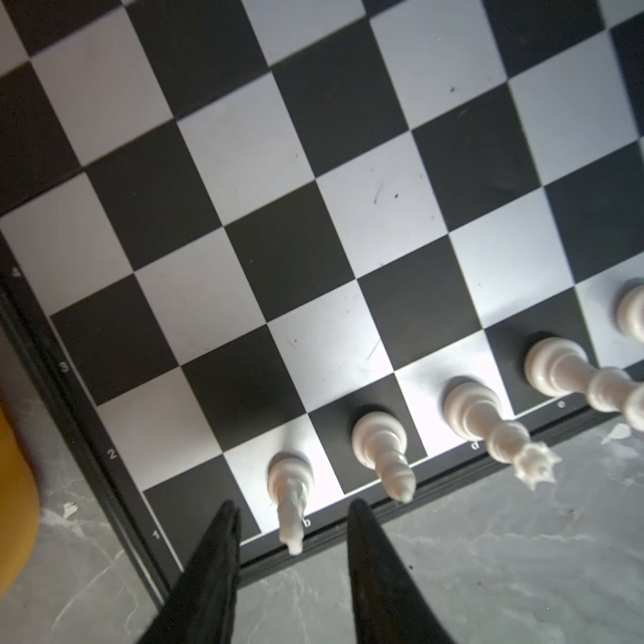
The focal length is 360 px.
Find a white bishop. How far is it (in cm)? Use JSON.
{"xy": [380, 446], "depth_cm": 12.3}
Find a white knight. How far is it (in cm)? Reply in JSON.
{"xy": [289, 484], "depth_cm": 12.4}
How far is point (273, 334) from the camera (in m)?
0.132
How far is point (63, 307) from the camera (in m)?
0.130
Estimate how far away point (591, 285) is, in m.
0.130
